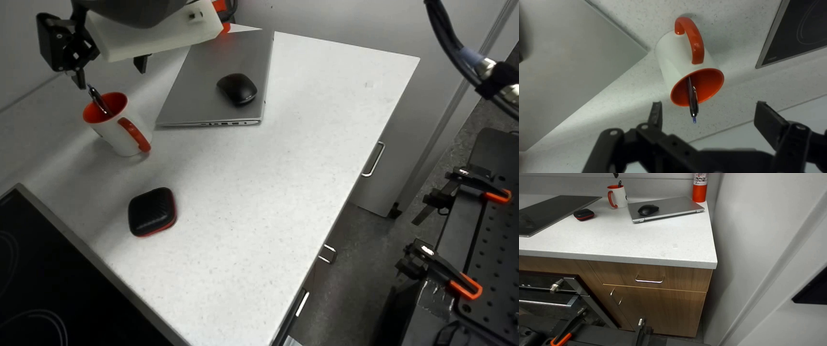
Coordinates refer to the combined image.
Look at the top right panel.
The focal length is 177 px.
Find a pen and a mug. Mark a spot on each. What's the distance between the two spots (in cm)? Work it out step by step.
Pen: at (693, 103), depth: about 27.4 cm
Mug: at (675, 55), depth: about 25.2 cm
Gap in the image plane: about 7.7 cm
Depth gap = 27.4 - 25.2 = 2.2 cm
Distance = sqrt(gap in the image plane^2 + depth gap^2) = sqrt(7.7^2 + 2.2^2) = 8.0 cm
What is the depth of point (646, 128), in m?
0.11
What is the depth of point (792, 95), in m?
0.44
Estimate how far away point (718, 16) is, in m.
0.29
